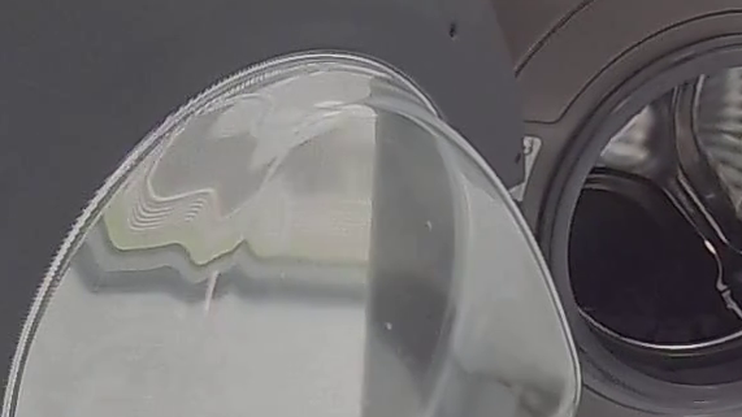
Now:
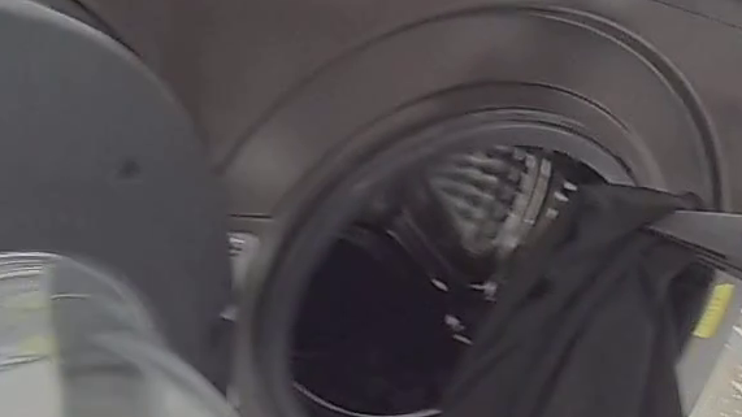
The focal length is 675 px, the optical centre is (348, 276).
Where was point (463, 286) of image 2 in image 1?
[732, 250]
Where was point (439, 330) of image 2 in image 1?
[708, 290]
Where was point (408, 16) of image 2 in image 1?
out of view
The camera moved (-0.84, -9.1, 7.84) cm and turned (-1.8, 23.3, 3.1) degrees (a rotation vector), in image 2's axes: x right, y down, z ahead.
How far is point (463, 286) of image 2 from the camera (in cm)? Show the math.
In image 1: (732, 250)
Lens distortion: too large to triangulate
Estimated depth ≈ 84.8 cm
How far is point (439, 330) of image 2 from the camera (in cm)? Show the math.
In image 1: (708, 290)
Lens distortion: too large to triangulate
Estimated depth ≈ 81.3 cm
